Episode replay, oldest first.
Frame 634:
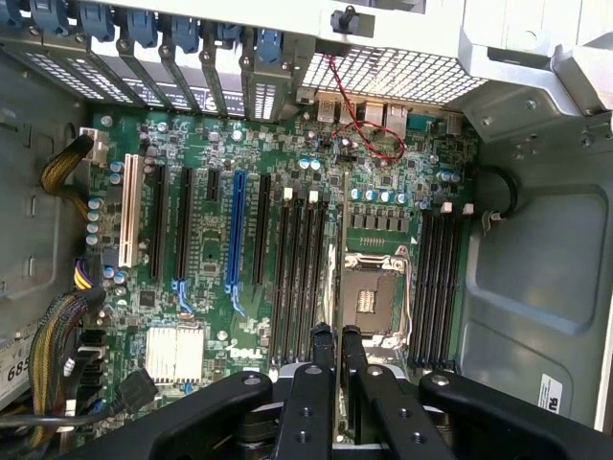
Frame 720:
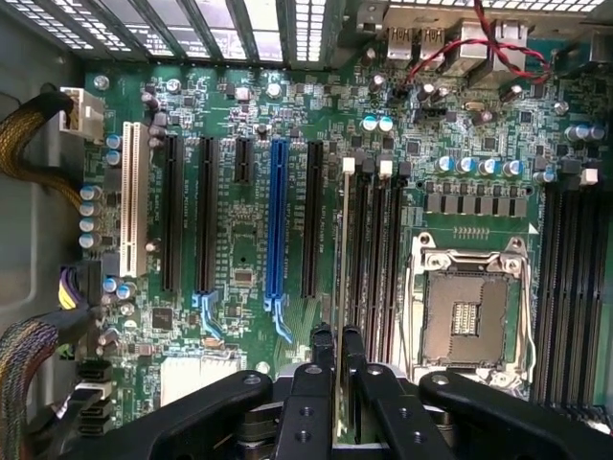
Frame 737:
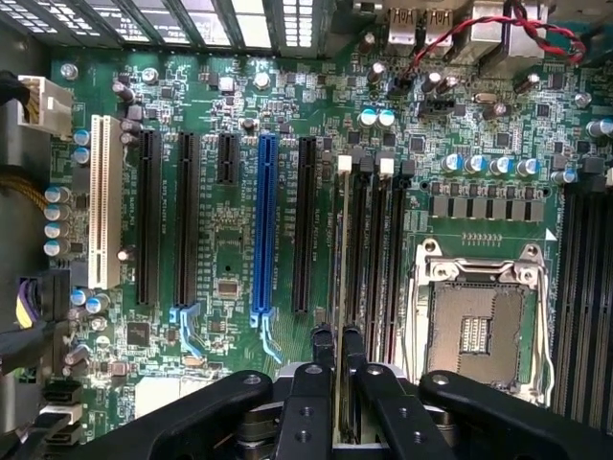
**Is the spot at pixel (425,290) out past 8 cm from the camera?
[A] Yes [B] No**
[A] Yes

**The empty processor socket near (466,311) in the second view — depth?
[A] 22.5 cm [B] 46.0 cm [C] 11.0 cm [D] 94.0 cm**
[A] 22.5 cm

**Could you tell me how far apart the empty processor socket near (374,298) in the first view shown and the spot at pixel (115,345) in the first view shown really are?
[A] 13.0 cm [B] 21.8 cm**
[B] 21.8 cm

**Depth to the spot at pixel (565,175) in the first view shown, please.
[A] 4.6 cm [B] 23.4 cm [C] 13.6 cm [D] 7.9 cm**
[B] 23.4 cm

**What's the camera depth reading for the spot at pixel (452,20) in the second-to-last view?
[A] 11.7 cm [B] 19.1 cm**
[B] 19.1 cm

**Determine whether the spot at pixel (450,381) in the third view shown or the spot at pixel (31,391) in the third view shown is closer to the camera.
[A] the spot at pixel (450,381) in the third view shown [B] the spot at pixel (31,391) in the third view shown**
[A] the spot at pixel (450,381) in the third view shown

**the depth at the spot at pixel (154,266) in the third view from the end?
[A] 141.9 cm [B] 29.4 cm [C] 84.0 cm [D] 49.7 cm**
[B] 29.4 cm

